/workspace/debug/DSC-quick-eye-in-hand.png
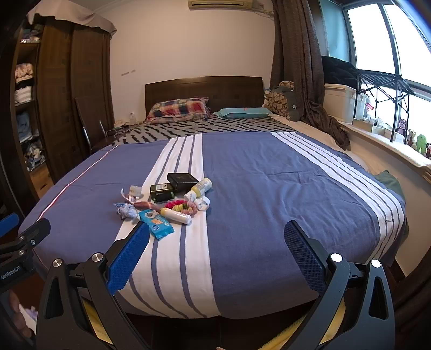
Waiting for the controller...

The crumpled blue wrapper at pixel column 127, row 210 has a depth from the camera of 34.6 cm.
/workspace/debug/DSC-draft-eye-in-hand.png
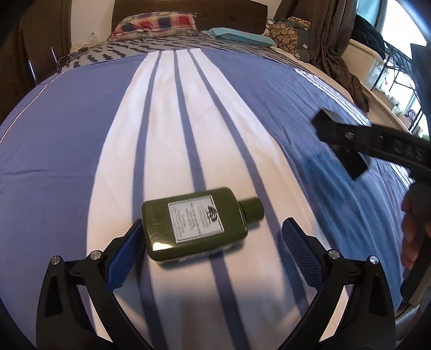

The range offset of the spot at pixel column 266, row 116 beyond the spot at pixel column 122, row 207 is 11.1 cm.
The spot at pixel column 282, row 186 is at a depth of 15.3 cm.
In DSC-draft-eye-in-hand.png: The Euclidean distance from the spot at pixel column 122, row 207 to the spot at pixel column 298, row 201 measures 15.6 cm.
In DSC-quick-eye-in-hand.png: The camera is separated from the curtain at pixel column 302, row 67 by 114.9 cm.
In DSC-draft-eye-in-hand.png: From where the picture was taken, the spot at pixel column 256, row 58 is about 54.2 cm away.
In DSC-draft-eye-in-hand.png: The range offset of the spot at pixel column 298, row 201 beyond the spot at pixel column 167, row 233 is 5.5 cm.
